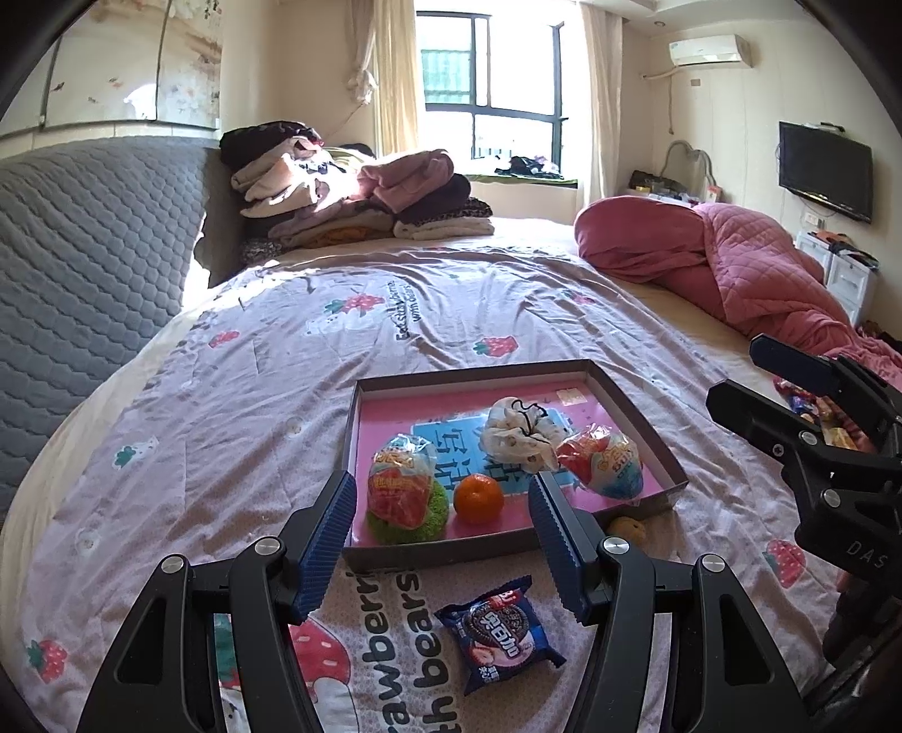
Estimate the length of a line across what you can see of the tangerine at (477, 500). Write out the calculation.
Real size ≈ 4.0 cm
Endpoints: (453, 500), (504, 500)
Size in the image = 504 - 453 = 51 px
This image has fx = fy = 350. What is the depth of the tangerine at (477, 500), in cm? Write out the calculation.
Distance = focal length * real size / size in the image = 350 * 4.0 / 51 = 27.5 cm
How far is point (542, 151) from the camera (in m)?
2.90
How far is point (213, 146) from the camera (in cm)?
91.5
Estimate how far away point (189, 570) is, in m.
0.06
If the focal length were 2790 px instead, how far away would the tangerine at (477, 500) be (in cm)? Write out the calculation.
Distance = focal length * real size / size in the image = 2790 * 4.0 / 51 = 218.8 cm
